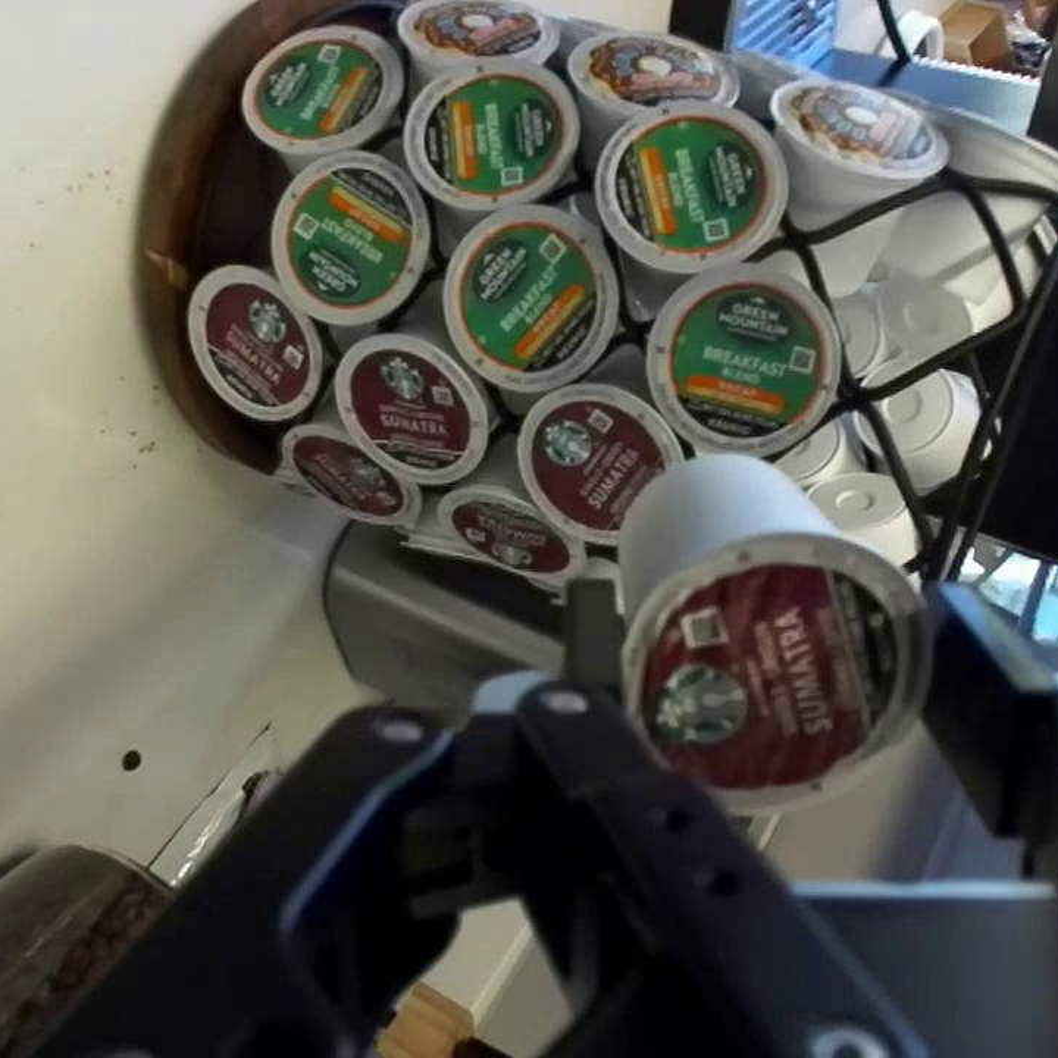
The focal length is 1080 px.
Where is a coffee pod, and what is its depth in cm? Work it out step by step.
Position in the image: (773, 656)
Endpoints: (621, 534), (880, 748)
Span in the image = sqrt((880 - 621)^2 + (748 - 534)^2) = 336 px
Actual span ≈ 5.3 cm
Distance = focal length * actual span / span in the image = 1080 * 5.3 / 336 = 17.0 cm
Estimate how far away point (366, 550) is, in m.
0.525
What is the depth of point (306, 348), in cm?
33.6
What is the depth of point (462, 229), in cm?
31.0
